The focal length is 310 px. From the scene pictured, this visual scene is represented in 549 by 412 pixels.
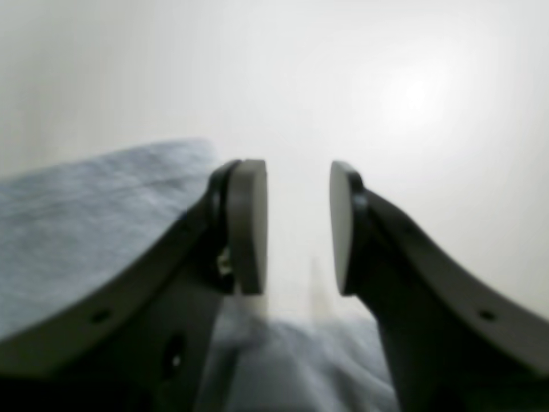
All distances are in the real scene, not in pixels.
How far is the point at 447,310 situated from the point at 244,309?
4.62 inches

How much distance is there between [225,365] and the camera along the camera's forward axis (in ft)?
0.51

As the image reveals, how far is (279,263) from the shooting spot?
0.513 feet

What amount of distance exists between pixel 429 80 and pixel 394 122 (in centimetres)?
3.3

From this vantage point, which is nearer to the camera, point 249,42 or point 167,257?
point 167,257

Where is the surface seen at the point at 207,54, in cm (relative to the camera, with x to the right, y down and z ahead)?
(-3.3, -7.7, 16.1)

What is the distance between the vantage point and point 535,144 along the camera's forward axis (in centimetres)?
16.7

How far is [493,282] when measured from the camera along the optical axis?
0.523 ft

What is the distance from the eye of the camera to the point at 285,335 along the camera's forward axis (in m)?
0.15

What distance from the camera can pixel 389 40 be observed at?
0.17 m

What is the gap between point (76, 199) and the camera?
15.5 centimetres

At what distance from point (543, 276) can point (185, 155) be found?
0.20 m

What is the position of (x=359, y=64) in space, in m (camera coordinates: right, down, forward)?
(0.046, -0.076, 0.165)

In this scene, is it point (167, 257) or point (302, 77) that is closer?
point (167, 257)

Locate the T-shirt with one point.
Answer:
(45, 229)

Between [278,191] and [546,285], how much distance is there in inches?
6.15

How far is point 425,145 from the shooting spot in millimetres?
163
